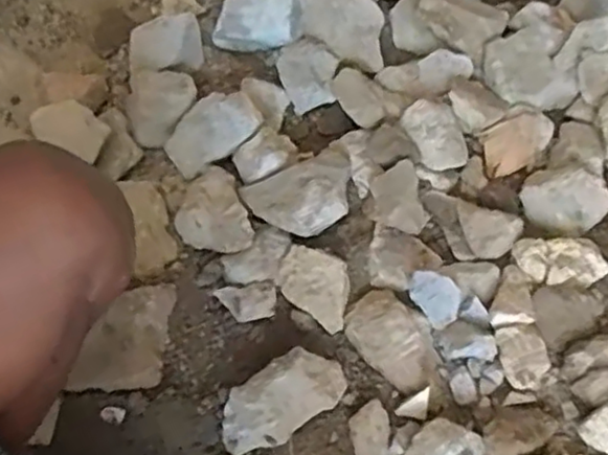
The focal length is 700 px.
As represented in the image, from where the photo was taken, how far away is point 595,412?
0.598 m

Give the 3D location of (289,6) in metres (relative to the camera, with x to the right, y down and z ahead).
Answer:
(-0.018, -0.275, 0.874)

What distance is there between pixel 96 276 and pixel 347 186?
428 millimetres

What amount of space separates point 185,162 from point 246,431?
0.327 metres

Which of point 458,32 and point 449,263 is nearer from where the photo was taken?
point 449,263

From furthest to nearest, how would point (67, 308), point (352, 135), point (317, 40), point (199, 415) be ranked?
1. point (317, 40)
2. point (352, 135)
3. point (199, 415)
4. point (67, 308)

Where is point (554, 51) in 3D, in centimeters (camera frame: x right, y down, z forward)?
(31.2, -21.9, 87.2)

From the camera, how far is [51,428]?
2.154 feet

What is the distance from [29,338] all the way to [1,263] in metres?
0.046

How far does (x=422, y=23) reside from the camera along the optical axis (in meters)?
0.913

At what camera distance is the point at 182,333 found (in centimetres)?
70.5

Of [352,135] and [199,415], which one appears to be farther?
[352,135]

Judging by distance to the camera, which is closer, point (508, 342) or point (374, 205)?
point (508, 342)

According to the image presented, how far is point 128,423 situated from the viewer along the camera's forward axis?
65.8cm

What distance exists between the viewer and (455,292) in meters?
0.677

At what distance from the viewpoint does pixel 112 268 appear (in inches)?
16.08

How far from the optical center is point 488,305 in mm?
682

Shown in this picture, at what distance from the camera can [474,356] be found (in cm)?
66.1

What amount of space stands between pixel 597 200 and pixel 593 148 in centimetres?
6.4

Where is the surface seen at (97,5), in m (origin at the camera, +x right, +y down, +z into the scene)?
(-0.297, -0.320, 1.015)

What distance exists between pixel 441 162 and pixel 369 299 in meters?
0.190

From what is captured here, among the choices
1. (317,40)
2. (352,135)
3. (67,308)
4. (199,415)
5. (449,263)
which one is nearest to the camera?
(67,308)

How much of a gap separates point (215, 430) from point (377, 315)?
187 millimetres
